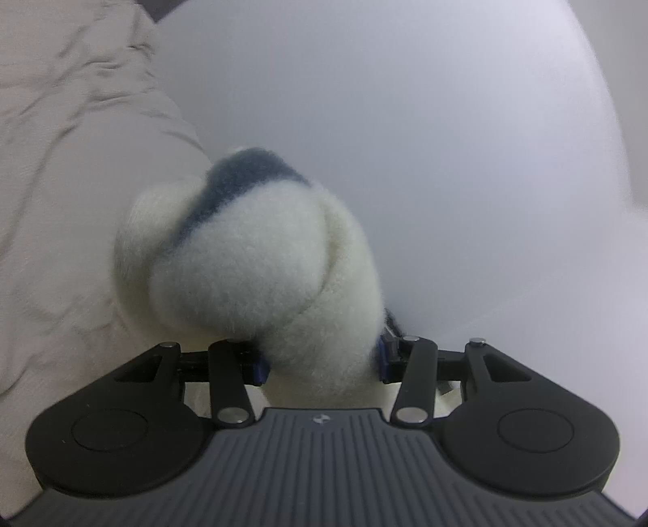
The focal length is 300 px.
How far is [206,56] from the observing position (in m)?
1.02

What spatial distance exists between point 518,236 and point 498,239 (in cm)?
11.5

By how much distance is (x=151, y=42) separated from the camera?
0.59 m

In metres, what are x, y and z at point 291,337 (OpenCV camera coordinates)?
(-0.012, 0.027, 0.100)

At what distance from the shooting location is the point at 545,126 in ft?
3.43

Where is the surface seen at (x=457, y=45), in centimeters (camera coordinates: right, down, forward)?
(55.0, -89.0, 96.4)

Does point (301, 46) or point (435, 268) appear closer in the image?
point (301, 46)

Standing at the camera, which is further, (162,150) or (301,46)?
(301,46)

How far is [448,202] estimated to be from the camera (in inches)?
48.07

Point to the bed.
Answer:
[60, 183]

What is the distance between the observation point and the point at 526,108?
102.8 centimetres

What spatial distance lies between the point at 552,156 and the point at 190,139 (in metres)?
1.48

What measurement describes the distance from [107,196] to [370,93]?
1.05 metres

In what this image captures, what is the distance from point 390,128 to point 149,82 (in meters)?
0.89

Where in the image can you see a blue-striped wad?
(259,260)

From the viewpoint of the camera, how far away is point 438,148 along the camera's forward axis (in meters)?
1.14

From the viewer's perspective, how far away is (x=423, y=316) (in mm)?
1428

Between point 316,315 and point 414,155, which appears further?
point 414,155

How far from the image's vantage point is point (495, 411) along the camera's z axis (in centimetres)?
5.7
